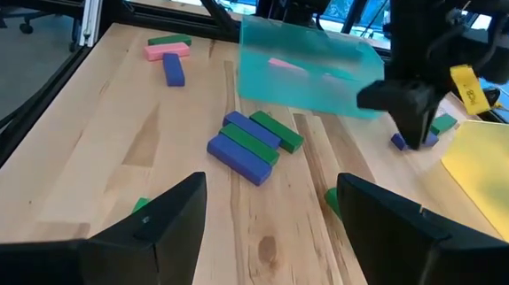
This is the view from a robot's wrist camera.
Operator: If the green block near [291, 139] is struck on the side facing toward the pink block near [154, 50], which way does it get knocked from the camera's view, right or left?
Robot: right
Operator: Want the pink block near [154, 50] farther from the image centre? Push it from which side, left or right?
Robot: right
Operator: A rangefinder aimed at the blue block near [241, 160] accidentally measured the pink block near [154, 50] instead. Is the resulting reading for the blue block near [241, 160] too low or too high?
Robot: too high
